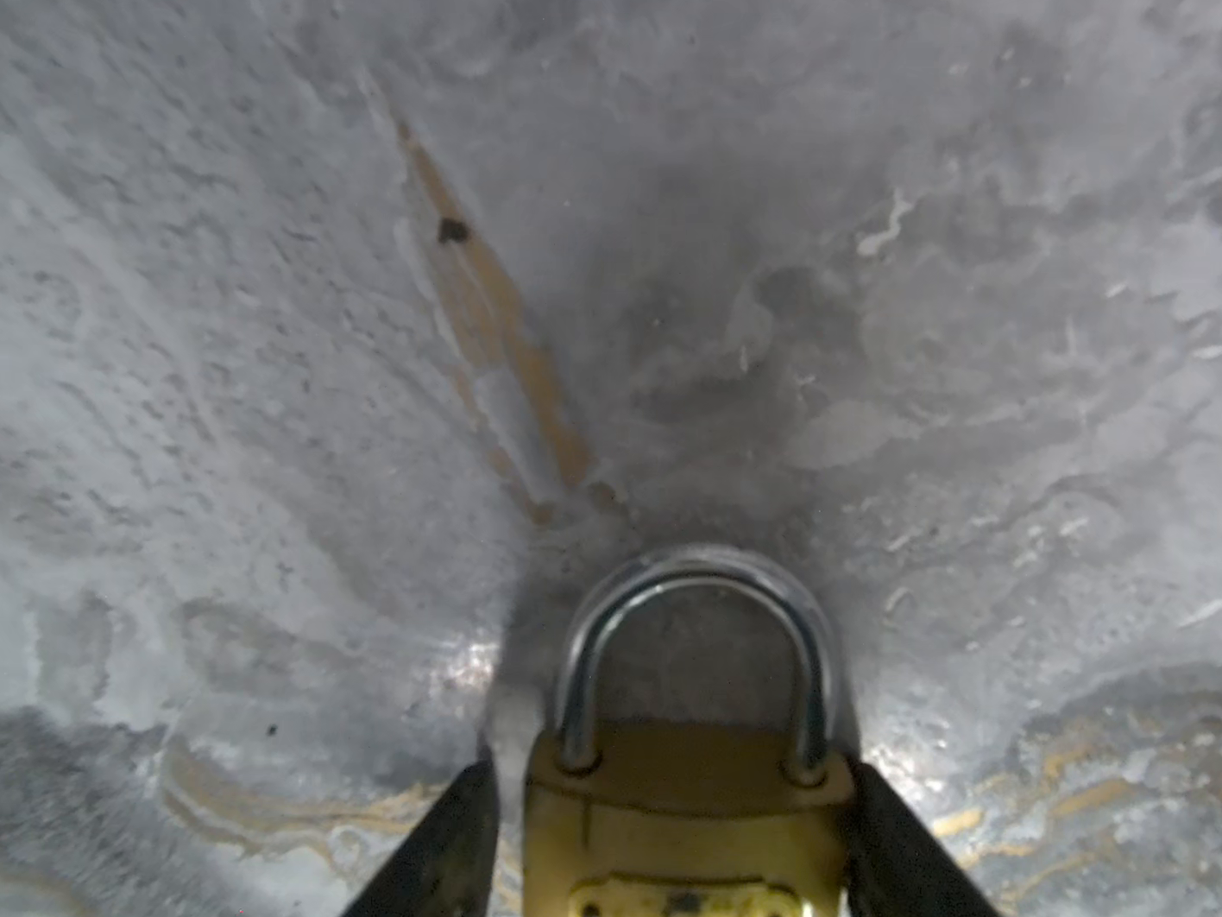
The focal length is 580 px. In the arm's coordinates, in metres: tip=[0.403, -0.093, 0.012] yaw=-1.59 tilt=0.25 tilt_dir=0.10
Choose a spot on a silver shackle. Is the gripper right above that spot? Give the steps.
Silver shackle: at (664, 570)
Spot straight below the gripper: (666, 805)
Offset right in the image: about -0.001 m
Offset up in the image: about 0.039 m
Image right, in the arm's axes = (cos(yaw), sin(yaw)) = (cos(-1.59), sin(-1.59)) = (-0.019, -1.000)
Image up, in the arm's axes = (-sin(yaw), cos(yaw)) = (1.000, -0.019)
Move = offset right * image right + offset up * image up = -0.001 * (-0.019, -1.000) + 0.039 * (1.000, -0.019) = (0.039, 0.000) m
New position = tip + move = (0.403, -0.093) + (0.039, 0.000) = (0.442, -0.093) m
Length of the move = sqrt(0.039^2 + 0.000^2) = 0.039 m
Lined up (within 0.02 m)? 0.039 >= 0.02, so no
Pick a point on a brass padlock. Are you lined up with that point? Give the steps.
Brass padlock: at (682, 821)
Spot straight below the gripper: (666, 805)
Offset right in the image: about 0.002 m
Offset up in the image: about 0.011 m (as if seen from straight overhead; perspective puts the point's pixel below the landing spot)
Image right, in the arm's axes = (cos(yaw), sin(yaw)) = (cos(-1.59), sin(-1.59)) = (-0.019, -1.000)
Image up, in the arm's axes = (-sin(yaw), cos(yaw)) = (1.000, -0.019)
Move = offset right * image right + offset up * image up = 0.002 * (-0.019, -1.000) + 0.011 * (1.000, -0.019) = (0.011, -0.002) m
New position = tip + move = (0.403, -0.093) + (0.011, -0.002) = (0.414, -0.095) m
Length of the move = sqrt(0.011^2 + (-0.002)^2) = 0.011 m
Lined up (within 0.02 m)? 0.011 < 0.02, so yes
